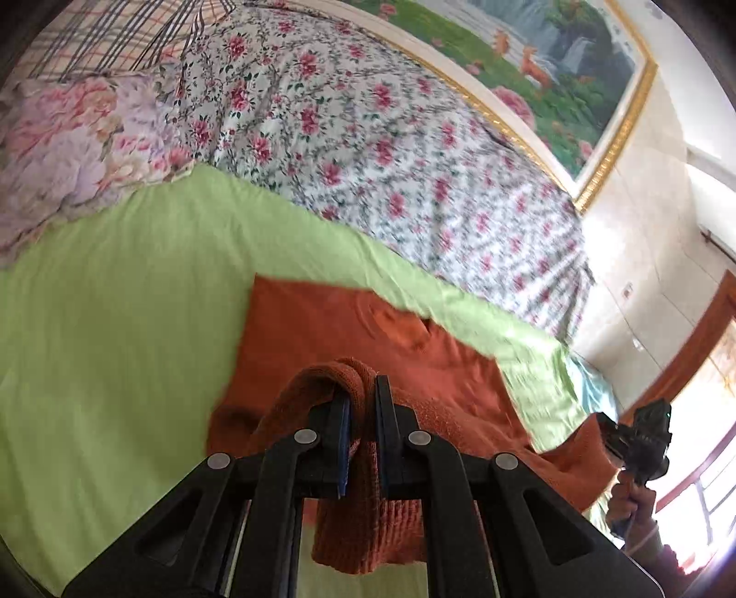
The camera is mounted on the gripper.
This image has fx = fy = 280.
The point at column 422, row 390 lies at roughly 0.371m from the camera.
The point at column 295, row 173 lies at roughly 0.476m from the camera.
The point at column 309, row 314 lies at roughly 0.362m from the camera.
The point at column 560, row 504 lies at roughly 0.045m from the camera.
